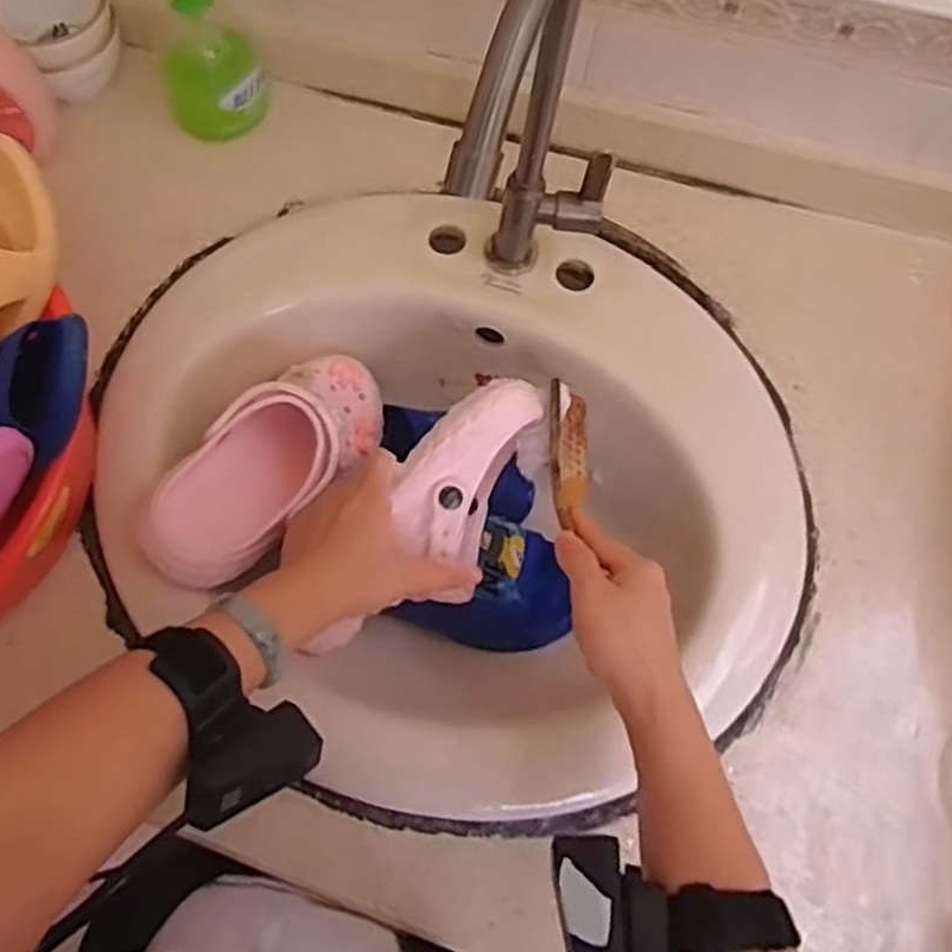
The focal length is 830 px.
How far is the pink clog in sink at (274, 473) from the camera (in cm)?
59.1
